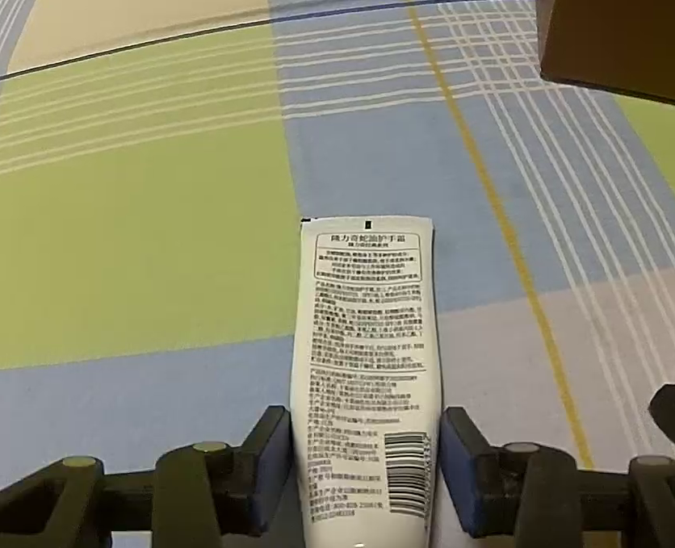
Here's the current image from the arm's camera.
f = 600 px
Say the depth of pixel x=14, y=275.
21 centimetres
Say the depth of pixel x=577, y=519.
7 centimetres
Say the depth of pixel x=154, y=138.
24 centimetres
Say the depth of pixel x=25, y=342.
19 centimetres
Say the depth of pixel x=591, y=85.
25 centimetres
